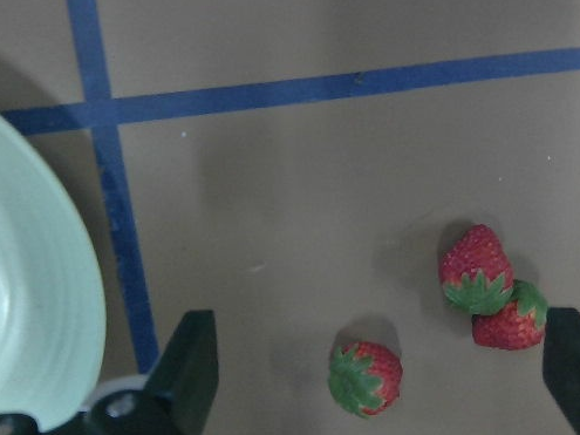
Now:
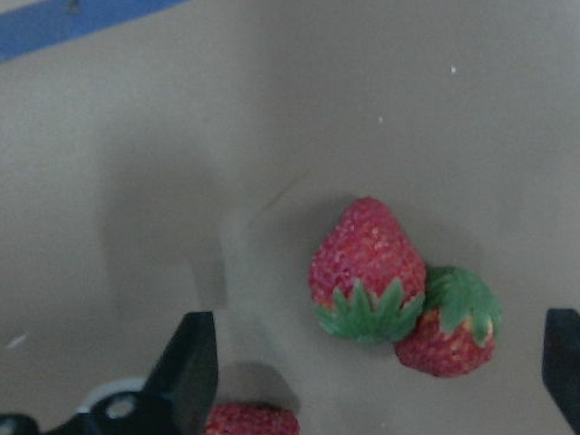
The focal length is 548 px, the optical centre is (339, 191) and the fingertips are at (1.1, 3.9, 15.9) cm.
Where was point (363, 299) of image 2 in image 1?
[482, 281]
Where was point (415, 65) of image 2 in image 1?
[527, 151]
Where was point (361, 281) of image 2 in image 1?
[482, 270]
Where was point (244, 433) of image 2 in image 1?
[381, 357]
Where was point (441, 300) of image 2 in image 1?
[518, 297]
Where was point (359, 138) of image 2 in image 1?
[485, 188]
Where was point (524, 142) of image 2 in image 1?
[579, 212]
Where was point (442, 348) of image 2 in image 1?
[513, 327]
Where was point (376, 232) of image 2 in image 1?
[491, 245]
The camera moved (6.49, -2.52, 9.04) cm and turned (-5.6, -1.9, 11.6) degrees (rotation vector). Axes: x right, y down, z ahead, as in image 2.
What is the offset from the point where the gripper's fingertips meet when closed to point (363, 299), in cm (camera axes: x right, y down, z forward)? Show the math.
In image 1: (482, 281)
Lens distortion: small
With the camera's turn undone = (482, 281) rotated by (5.6, 1.9, -11.6) degrees = (510, 195)
Parallax in x = 510 − 363 = 147 px
Pixels from centre = 510 − 339 = 171 px
Depth = (focal length × move right − pixels from centre × move ahead) ÷ parallax = (548 × 6.49 − 171 × 9.04) ÷ 147 = (3556.52 − 1545.84) ÷ 147 = 2010.68 ÷ 147 = 13.7 cm
Right of the camera = (x − centre x) × depth ÷ focal length = (363 − 339) × 13.7 ÷ 548 = 0.6 cm
Down from the camera = (y − centre y) × depth ÷ focal length = (299 − 191) × 13.7 ÷ 548 = 2.7 cm
From the fingertips = (right, down, depth) − fingertips = (0.6, 2.7, 13.7) − (1.1, 3.9, 15.9) = (-0.5, -1.2, -2.2) cm
Between the fingers? maybe
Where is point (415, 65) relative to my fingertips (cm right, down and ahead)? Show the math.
In image 1: (527, 151)
Lens distortion: small
With the camera's turn undone = (527, 151) rotated by (5.6, 1.9, -11.6) degrees = (533, 56)
Parallax in x = 533 − 415 = 118 px
Pixels from centre = 533 − 339 = 194 px
Depth = (focal length × move right − pixels from centre × move ahead) ÷ parallax = (548 × 6.49 − 194 × 9.04) ÷ 118 = (3556.52 − 1753.76) ÷ 118 = 1802.76 ÷ 118 = 15.3 cm
Right of the camera = (x − centre x) × depth ÷ focal length = (415 − 339) × 15.3 ÷ 548 = 2.1 cm
Down from the camera = (y − centre y) × depth ÷ focal length = (65 − 191) × 15.3 ÷ 548 = -3.5 cm
From the fingertips = (right, down, depth) − fingertips = (2.1, -3.5, 15.3) − (1.1, 3.9, 15.9) = (1.0, -7.4, -0.6) cm
Between the fingers? no
